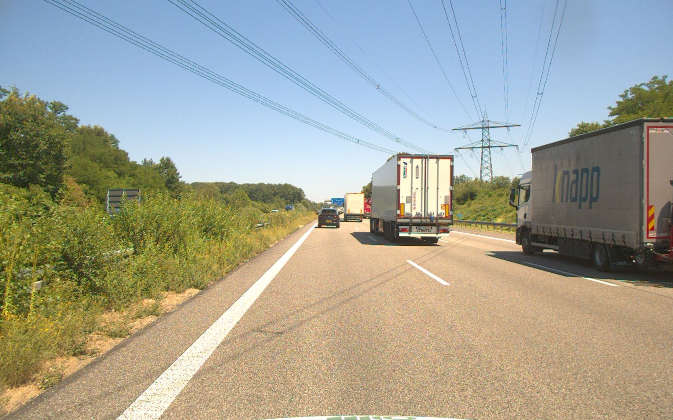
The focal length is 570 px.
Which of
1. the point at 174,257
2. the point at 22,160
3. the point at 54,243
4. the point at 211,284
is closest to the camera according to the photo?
the point at 54,243

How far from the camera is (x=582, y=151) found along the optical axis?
54.0 ft

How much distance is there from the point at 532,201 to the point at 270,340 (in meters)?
16.3

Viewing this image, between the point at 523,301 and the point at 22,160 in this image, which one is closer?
the point at 523,301

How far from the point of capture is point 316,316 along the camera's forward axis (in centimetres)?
820

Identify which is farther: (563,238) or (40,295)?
(563,238)

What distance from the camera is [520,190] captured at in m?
21.0

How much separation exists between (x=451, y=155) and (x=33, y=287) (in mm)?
20855

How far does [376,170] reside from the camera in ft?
120

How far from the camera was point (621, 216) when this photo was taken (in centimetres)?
1435

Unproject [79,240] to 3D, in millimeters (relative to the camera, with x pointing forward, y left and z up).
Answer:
(8031, 3722, -467)

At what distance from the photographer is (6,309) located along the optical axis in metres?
5.74

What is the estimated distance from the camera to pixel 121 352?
20.0ft

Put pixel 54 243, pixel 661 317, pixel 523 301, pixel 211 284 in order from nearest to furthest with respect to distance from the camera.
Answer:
pixel 54 243 < pixel 661 317 < pixel 523 301 < pixel 211 284

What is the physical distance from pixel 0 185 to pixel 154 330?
166 ft

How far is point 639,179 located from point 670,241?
5.83 ft

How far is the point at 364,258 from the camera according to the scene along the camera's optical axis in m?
18.4

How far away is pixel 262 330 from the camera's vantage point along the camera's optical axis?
7.27 m

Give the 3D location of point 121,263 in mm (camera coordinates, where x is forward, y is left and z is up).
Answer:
(8937, 3479, -862)

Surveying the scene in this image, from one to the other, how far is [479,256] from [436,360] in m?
14.3

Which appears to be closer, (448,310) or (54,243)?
(54,243)

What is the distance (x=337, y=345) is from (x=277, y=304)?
2.90 m

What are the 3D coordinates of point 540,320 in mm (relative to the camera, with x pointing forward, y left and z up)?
(8036, -2817, -1538)
